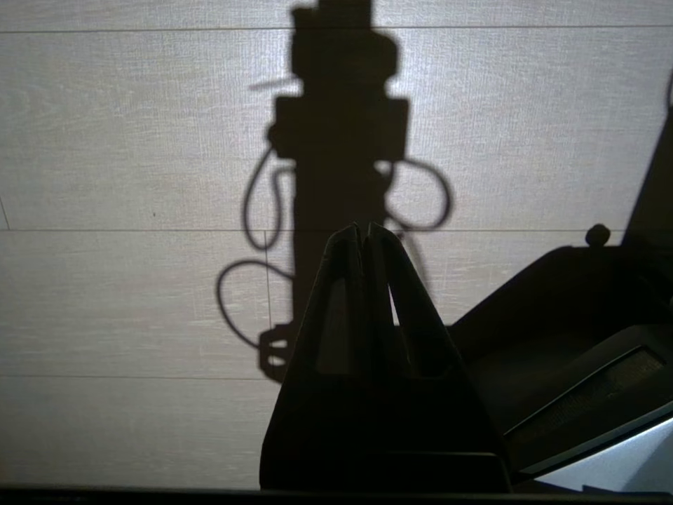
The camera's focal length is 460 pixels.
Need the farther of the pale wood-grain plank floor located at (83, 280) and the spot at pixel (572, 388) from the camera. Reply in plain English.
I'd go with the pale wood-grain plank floor located at (83, 280).

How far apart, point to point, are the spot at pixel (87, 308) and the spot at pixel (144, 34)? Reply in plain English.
It's about 312 mm.

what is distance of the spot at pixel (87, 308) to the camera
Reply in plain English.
524 mm from the camera.

